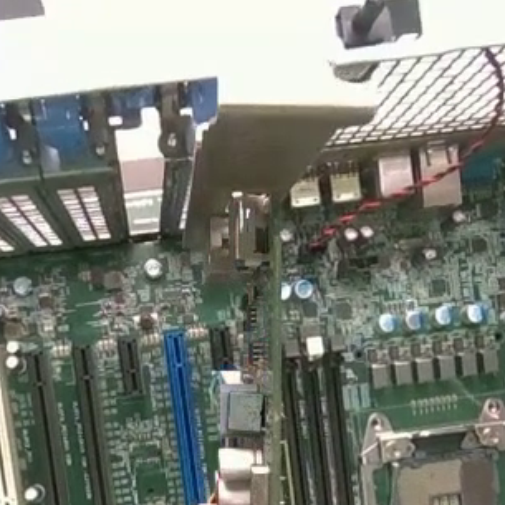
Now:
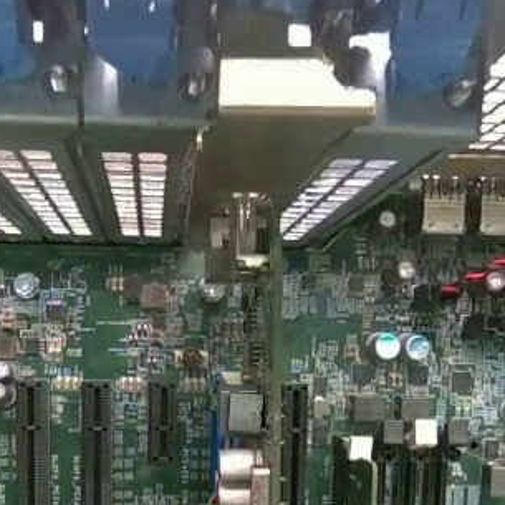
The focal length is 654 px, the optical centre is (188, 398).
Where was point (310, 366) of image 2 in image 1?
[231, 314]
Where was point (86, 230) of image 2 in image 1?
[59, 241]
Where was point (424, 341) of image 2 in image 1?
[308, 284]
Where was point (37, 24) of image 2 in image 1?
[11, 130]
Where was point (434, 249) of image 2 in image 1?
[308, 218]
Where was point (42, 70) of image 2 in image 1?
[17, 154]
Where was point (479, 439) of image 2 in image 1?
[362, 349]
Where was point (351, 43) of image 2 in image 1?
[180, 113]
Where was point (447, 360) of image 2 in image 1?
[330, 295]
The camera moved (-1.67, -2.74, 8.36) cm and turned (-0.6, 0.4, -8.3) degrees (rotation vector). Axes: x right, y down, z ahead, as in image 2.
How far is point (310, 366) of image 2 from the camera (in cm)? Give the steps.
Match in image 1: (231, 314)
Lens distortion: small
Corrected for the turn = (231, 314) rotated by (0.6, -0.4, 8.3) degrees = (239, 314)
Shift in x = 239 - 310 = -71 px
Pixels from centre = 239 - 188 = 51 px
Depth = (focal length * move right - pixels from centre * move ahead) / shift = (654 * (-1.67) - 51 * 8.36) / (-71) = (-1092.18 - 426.36) / (-71) = -1518.54 / (-71) = 21.4 cm
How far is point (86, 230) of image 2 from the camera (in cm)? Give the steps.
Match in image 1: (59, 241)
Lens distortion: small
Corrected for the turn = (59, 241) rotated by (0.6, -0.4, 8.3) degrees = (79, 216)
Shift in y = 216 - 230 = -14 px
Pixels from centre = 216 - 398 = -182 px
Depth = (focal length * move down - pixels from centre * move ahead) / shift = (654 * (-2.74) - (-182) * 8.36) / (-14) = (-1791.96 - (-1521.52)) / (-14) = -270.44 / (-14) = 19.3 cm
